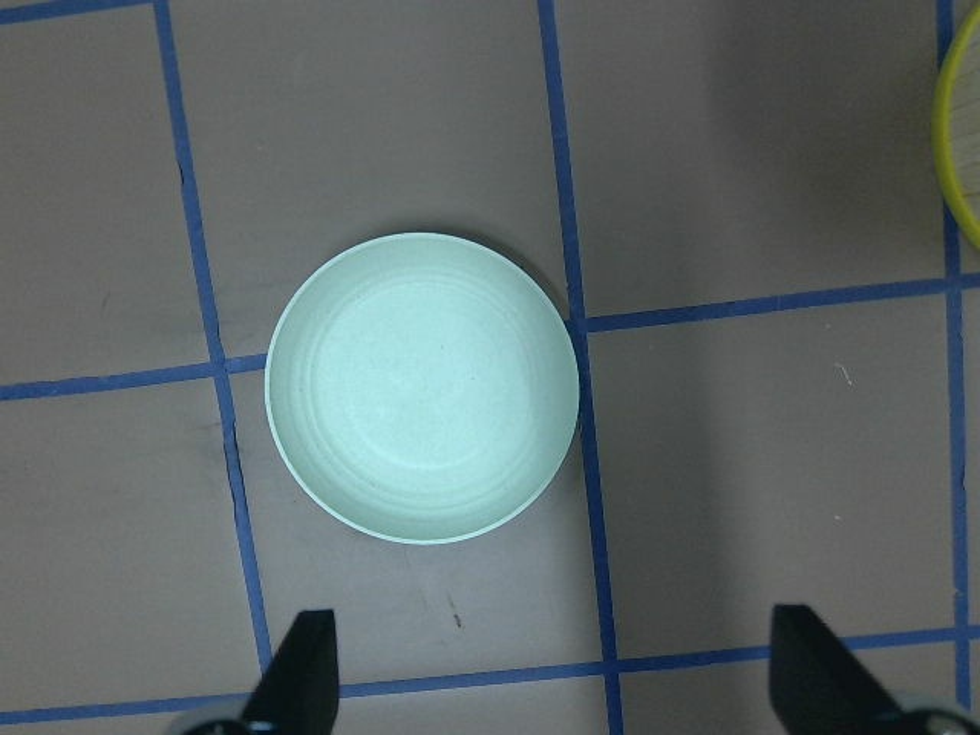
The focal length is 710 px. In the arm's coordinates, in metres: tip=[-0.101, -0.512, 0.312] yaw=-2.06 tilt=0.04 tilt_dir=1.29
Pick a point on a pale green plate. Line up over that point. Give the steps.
Pale green plate: at (423, 374)
Spot straight below the gripper: (532, 402)
Offset right in the picture ≈ -0.073 m
Offset up in the picture ≈ 0.019 m
Picture right, in the arm's axes = (cos(yaw), sin(yaw)) = (cos(-2.06), sin(-2.06)) = (-0.470, -0.883)
Picture up, in the arm's axes = (-sin(yaw), cos(yaw)) = (0.883, -0.470)
Move = offset right × picture right + offset up × picture up = -0.073 × (-0.470, -0.883) + 0.019 × (0.883, -0.470) = (0.051, 0.056) m
Target = tip + move = (-0.101, -0.512) + (0.051, 0.056) = (-0.050, -0.456) m
Length of the move = √(0.051² + 0.056²) = 0.076 m
Lined up to begin with (within 0.02 m)? 0.076 ≥ 0.02, so no
